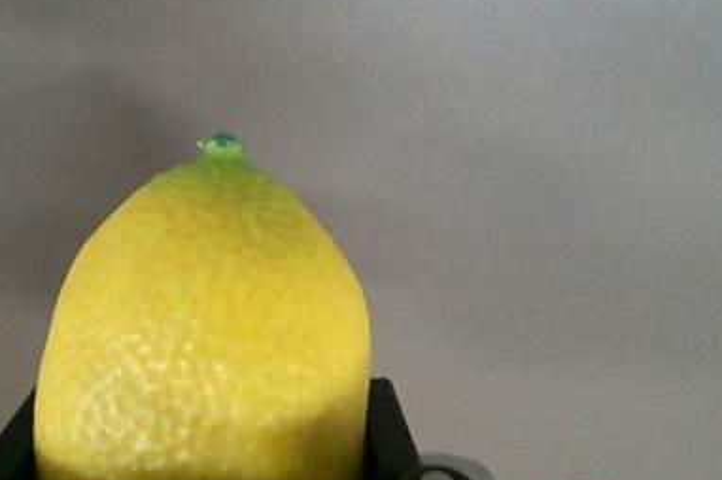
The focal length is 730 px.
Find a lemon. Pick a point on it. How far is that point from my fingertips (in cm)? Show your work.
Where the fingertips would meet: at (213, 407), depth ≈ 16.4 cm
Lemon: at (205, 373), depth ≈ 11.1 cm
Forward = object depth - fingertip depth = 11.1 - 16.4 = -5.3 cm
Right of the fingertips ≈ 0.2 cm
Down from the fingertips ≈ -2.5 cm
Distance = √(forward² + right² + down²) = √((-5.3)² + 0.2² + (-2.5)²) = 5.9 cm
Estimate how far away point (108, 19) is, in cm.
23.0
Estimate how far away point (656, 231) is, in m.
0.25
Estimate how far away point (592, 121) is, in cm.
23.6
